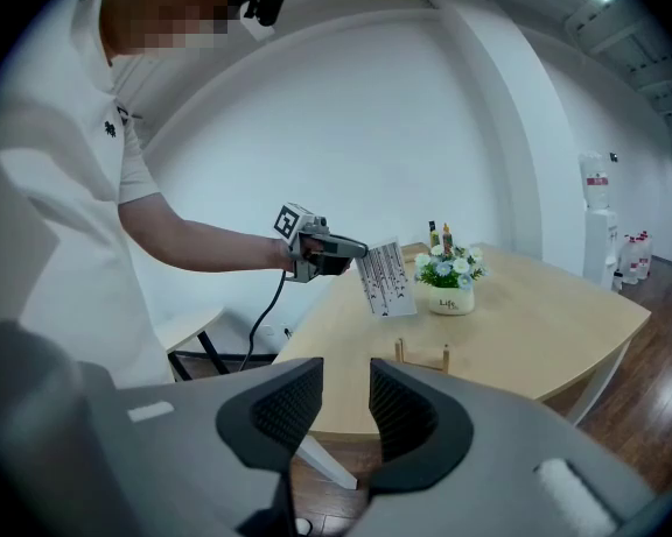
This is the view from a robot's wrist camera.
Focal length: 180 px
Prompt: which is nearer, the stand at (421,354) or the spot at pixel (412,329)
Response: stand at (421,354)

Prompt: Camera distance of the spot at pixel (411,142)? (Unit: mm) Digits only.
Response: 874

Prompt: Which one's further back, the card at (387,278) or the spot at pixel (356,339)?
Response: spot at pixel (356,339)

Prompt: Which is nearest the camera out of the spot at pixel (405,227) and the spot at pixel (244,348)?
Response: spot at pixel (405,227)

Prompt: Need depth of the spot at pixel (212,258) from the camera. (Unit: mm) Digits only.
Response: 321

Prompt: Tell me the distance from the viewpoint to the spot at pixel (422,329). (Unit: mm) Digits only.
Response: 392

